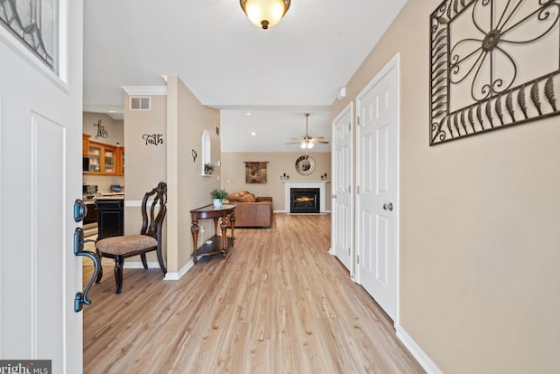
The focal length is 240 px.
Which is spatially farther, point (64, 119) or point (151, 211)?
point (151, 211)

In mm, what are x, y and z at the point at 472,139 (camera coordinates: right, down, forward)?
(934, -230, 1174)

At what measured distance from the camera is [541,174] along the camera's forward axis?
87 centimetres

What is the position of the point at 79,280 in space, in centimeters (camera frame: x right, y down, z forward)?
(-73, 34, 87)

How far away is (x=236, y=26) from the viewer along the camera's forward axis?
197cm

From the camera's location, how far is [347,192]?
3.07 meters

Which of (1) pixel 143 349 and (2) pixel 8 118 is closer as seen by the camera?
(2) pixel 8 118

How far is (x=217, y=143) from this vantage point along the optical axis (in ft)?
15.2

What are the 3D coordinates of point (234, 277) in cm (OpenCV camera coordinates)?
(-54, 109, 285)

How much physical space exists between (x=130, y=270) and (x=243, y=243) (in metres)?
1.89

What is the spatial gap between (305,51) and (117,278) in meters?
2.97

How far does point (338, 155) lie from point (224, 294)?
7.70ft

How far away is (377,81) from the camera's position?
2177mm

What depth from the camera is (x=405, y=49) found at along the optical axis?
1.74 metres

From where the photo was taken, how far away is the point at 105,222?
3737 mm

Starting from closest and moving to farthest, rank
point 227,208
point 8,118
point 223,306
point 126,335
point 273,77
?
point 8,118 < point 126,335 < point 223,306 < point 273,77 < point 227,208

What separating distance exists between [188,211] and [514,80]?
10.7 ft

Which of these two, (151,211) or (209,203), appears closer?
(151,211)

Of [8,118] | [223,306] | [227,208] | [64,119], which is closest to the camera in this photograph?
[8,118]

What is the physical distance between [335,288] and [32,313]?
2.41 meters

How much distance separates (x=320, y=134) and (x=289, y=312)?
6.56 metres

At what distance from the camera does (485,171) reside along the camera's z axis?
1.10 meters

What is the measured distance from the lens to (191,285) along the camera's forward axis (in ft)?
8.69
